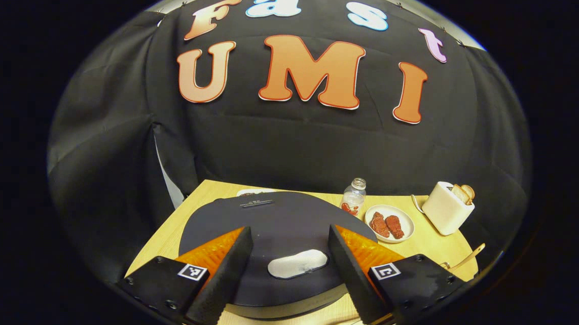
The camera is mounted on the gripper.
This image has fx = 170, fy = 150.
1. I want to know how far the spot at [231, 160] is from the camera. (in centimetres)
69.5
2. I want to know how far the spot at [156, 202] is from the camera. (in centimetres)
70.8
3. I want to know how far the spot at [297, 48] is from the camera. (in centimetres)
43.3
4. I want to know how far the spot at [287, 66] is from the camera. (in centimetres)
47.0
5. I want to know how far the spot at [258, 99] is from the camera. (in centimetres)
54.7
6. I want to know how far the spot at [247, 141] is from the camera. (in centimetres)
63.5
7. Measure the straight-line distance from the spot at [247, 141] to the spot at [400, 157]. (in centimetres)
66.9
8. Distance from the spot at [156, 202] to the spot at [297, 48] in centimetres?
113.8
